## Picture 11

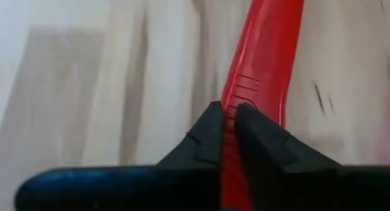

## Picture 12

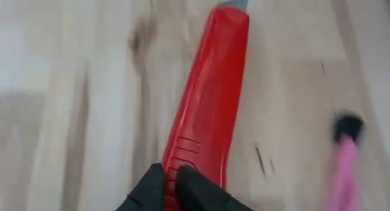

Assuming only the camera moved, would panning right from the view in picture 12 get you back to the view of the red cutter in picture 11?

no

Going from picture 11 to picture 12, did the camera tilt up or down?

up

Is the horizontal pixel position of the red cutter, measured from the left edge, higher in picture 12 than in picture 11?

no

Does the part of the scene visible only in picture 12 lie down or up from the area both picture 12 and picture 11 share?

up

